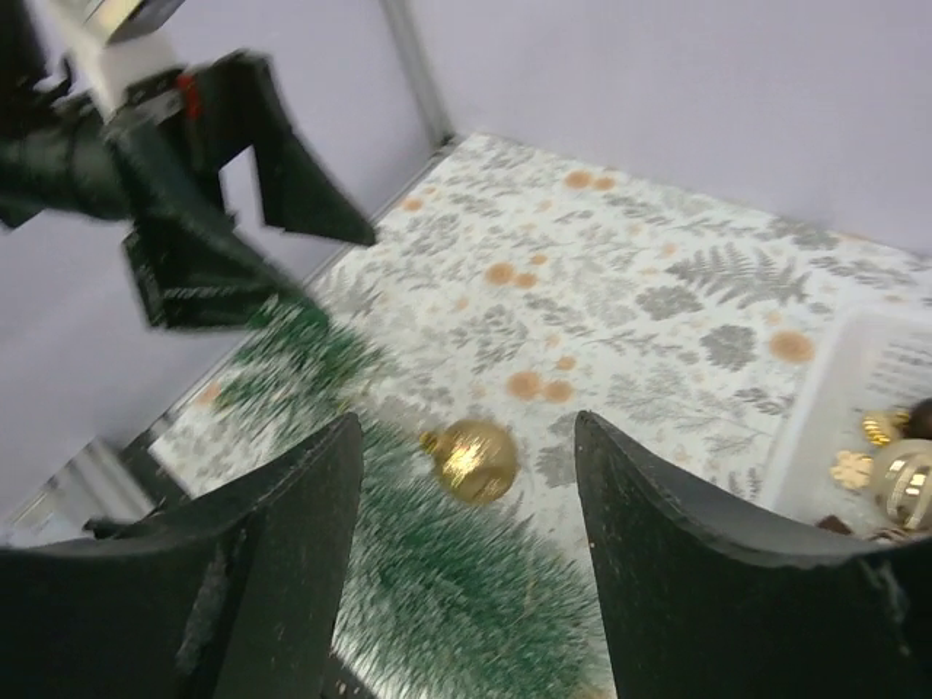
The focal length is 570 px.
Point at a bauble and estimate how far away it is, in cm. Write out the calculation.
Pixel: (469, 459)
Edges: (460, 421), (487, 503)
Size in the image = sqrt((487 - 460)**2 + (503 - 421)**2) = 86 px
Physical size ~ 3.6 cm
Distance from the camera = focal length * physical size / size in the image = 570 * 3.6 / 86 = 23.9 cm
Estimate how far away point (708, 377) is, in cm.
60.8
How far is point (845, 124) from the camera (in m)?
0.581
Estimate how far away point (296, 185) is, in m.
0.340
